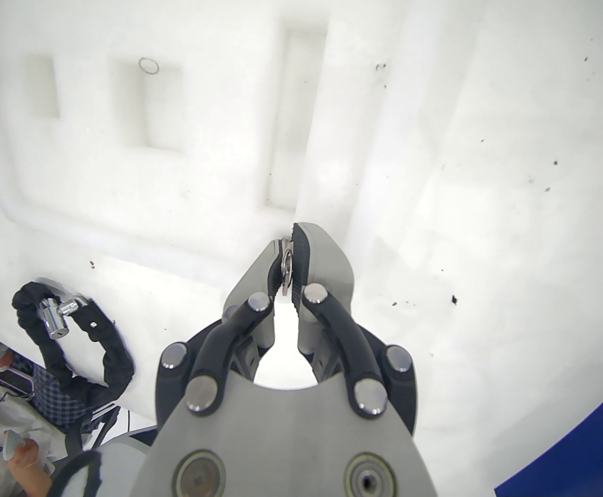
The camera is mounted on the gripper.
1. Estimate the camera's range to point x=223, y=110. (in inches) Answer in a sentence.
The camera is separated from point x=223, y=110 by 4.9 inches.
2. What's the difference between how far the white foam tray @ x=213, y=187 is and how far the key @ x=285, y=267 is from the camera in inches? Answer in a sentence.
In this image, the white foam tray @ x=213, y=187 is behind the key @ x=285, y=267 by roughly 1.1 inches.
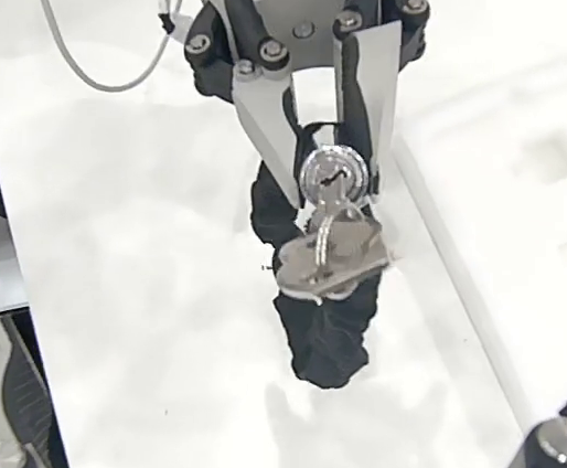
3. Estimate the camera's range to point x=558, y=174. (in inches) Answer in a sentence.
The camera is separated from point x=558, y=174 by 16.4 inches.
4. What's the difference between how far point x=231, y=230 is and how far point x=346, y=8 is from the camera in inches? Answer in a sentence.
In this image, point x=231, y=230 is behind point x=346, y=8 by roughly 10.8 inches.
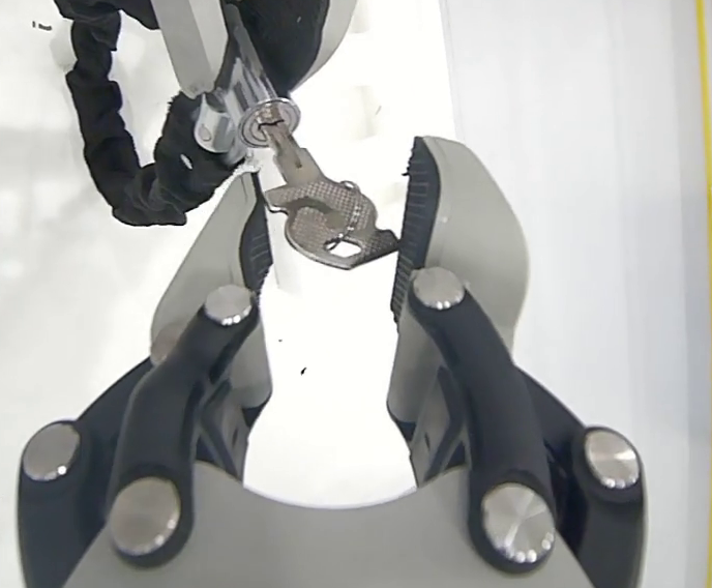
5. Estimate the camera's range to the silver key @ x=300, y=173. (in inches) Answer in a sentence.
The camera is separated from the silver key @ x=300, y=173 by 4.9 inches.
6. What's the difference between how far point x=657, y=93 is and how far point x=55, y=334 is from the camera in inches? Answer in a sentence.
In this image, point x=657, y=93 is behind point x=55, y=334 by roughly 64.9 inches.
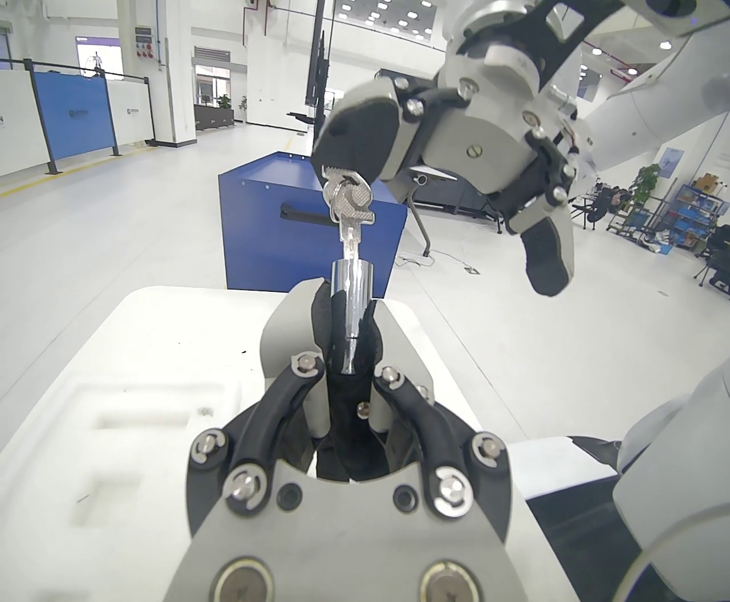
7. Estimate the camera's range to the blue partition panel @ x=73, y=116. (in inches) Answer in a sentence.
The camera is separated from the blue partition panel @ x=73, y=116 by 120.0 inches.
8. What's the difference between how far point x=76, y=283 is and how far the silver metal key @ x=348, y=207 is from the camera in inches? Answer in a sentence.
In this image, point x=76, y=283 is behind the silver metal key @ x=348, y=207 by roughly 51.1 inches.
